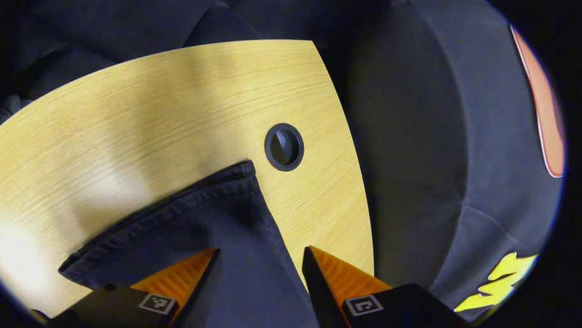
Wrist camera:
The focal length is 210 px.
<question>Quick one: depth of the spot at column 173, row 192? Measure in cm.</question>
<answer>Somewhere near 15.0 cm.</answer>
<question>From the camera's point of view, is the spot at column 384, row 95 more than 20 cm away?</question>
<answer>yes</answer>
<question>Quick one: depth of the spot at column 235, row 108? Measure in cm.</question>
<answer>19.3 cm or so.</answer>
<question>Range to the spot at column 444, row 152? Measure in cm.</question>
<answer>Looks like 27.6 cm.</answer>
